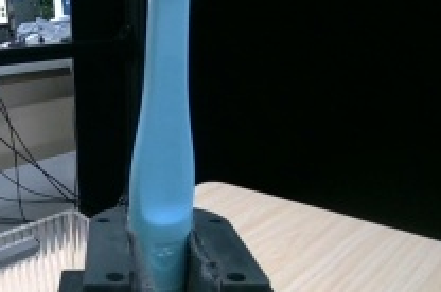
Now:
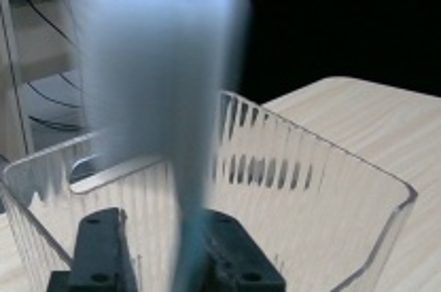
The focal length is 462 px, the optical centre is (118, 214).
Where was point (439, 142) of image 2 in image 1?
[272, 234]
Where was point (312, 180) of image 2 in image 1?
hidden
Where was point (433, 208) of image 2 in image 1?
hidden
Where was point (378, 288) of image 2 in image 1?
out of view
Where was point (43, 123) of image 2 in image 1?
out of view
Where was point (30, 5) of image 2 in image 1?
out of view
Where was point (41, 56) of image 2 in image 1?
out of view
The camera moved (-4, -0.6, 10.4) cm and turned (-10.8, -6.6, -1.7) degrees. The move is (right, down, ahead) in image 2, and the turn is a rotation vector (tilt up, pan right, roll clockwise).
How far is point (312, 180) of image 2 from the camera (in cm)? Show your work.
Match in image 1: hidden, so can't triangulate
Depth by eye ~ 17.3 cm
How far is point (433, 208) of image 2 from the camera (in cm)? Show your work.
Match in image 1: hidden, so can't triangulate
Depth by eye ~ 31.5 cm
